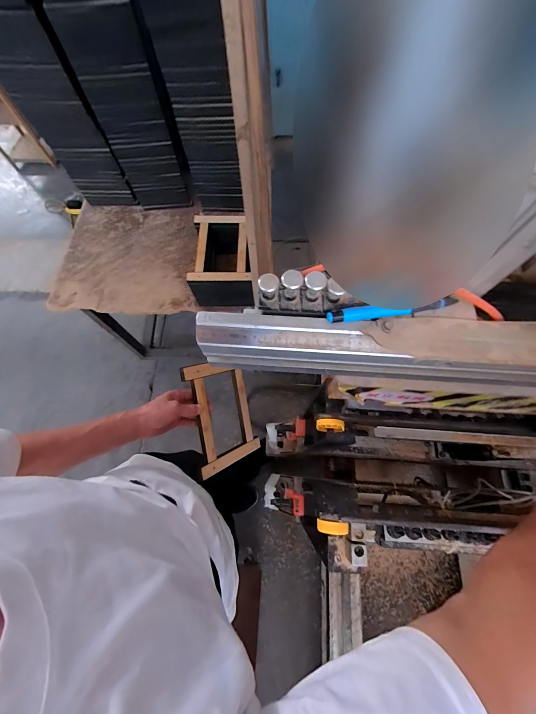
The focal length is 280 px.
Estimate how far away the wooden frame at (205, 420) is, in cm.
65.0
